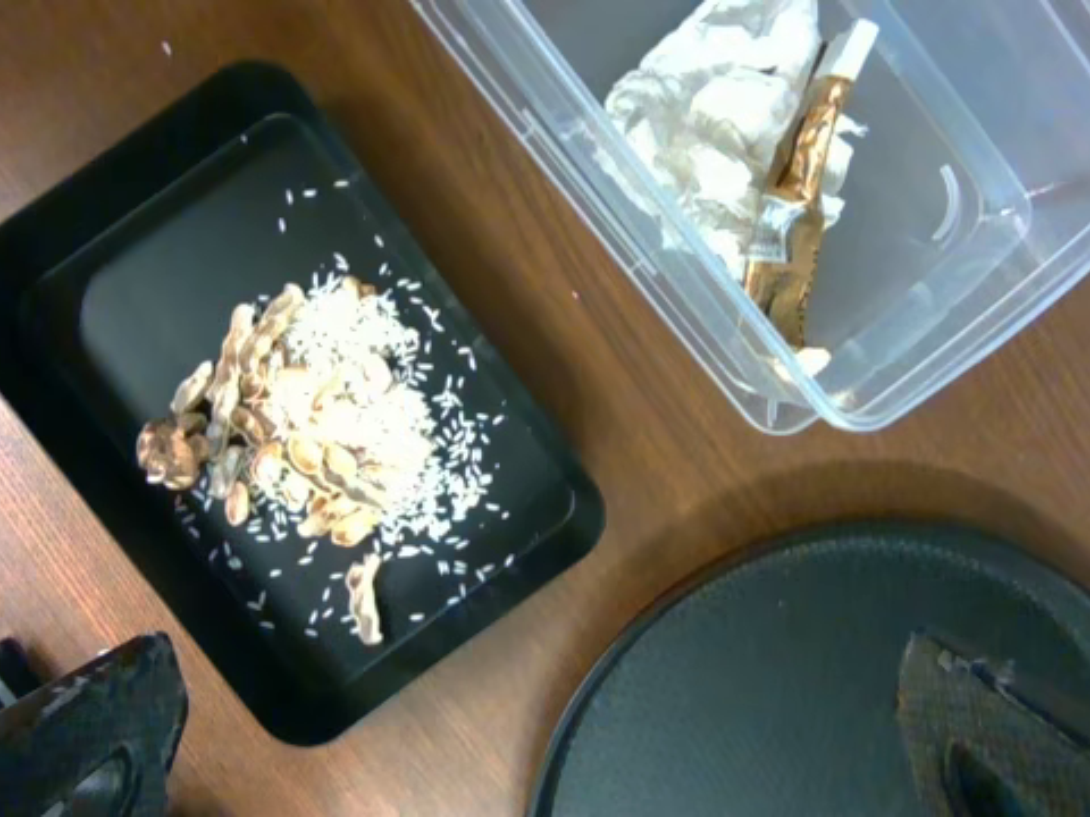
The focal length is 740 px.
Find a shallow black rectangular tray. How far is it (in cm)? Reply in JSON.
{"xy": [87, 296], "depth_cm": 35.8}
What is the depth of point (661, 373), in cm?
38.1
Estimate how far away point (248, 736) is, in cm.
37.1
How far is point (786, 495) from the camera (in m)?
0.387
